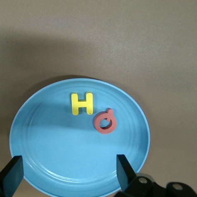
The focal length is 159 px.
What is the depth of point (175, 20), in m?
0.204
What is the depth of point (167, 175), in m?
0.274
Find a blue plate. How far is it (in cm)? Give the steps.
Pixel: (50, 135)
Endpoints: (9, 137), (150, 137)
Span in pixels = 150 - 9 = 141 px
Actual span ≈ 19.4 cm
Distance from the camera = focal length × actual span / span in pixels = 159 × 19.4 / 141 = 21.9 cm
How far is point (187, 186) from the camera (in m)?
0.095
